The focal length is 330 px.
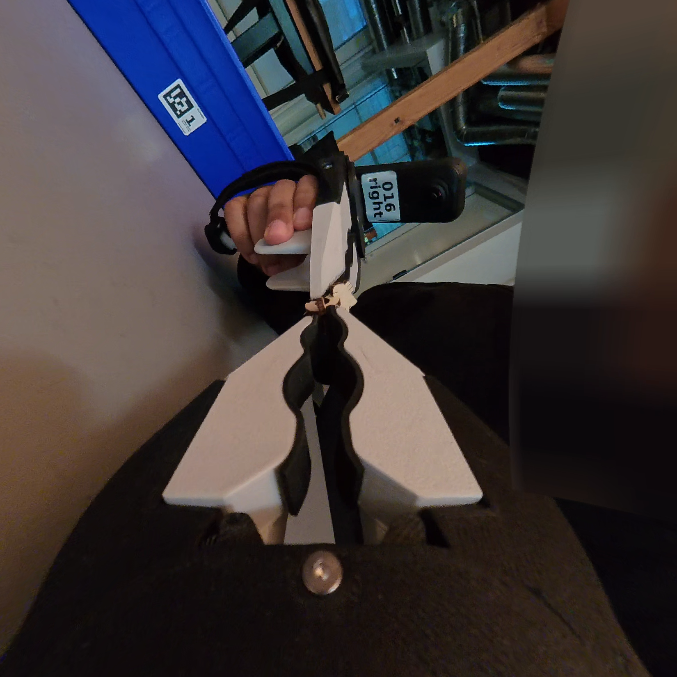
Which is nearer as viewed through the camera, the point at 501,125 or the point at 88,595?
the point at 88,595

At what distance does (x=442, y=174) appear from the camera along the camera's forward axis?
0.251 meters

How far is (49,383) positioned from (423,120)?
607.7 centimetres

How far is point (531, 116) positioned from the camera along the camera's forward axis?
286.8 cm

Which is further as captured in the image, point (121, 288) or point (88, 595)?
point (121, 288)

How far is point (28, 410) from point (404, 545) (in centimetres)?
12.5

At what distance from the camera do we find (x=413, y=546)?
55 mm

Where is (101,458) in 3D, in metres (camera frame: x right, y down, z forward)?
(-0.089, 0.045, 0.120)

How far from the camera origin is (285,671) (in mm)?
40

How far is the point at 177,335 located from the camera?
20.1cm

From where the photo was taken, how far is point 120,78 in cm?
31.8

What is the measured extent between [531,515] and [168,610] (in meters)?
0.062

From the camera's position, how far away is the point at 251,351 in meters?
0.287

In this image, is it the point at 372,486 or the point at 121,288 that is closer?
the point at 372,486

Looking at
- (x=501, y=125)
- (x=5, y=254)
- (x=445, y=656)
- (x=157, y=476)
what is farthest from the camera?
(x=501, y=125)

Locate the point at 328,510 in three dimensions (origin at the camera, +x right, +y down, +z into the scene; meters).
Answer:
(-0.008, 0.145, 0.272)

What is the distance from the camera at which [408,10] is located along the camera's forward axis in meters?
4.179

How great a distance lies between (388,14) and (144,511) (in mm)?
6618

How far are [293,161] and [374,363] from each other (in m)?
0.193

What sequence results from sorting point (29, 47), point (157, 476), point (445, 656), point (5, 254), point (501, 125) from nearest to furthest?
1. point (445, 656)
2. point (157, 476)
3. point (5, 254)
4. point (29, 47)
5. point (501, 125)

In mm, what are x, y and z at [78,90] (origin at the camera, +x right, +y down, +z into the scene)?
(-188, -179, 238)

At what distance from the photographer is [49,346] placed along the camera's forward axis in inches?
4.83

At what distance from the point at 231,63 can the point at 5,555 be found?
1.336 ft
